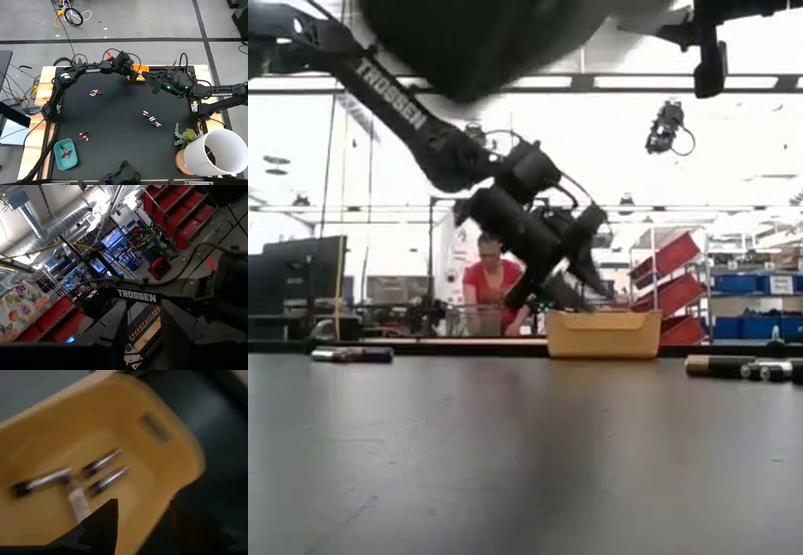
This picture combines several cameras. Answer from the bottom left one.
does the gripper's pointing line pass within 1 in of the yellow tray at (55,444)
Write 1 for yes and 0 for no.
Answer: 0
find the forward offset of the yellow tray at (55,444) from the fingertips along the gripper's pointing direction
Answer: 5.7 cm from the fingertips.
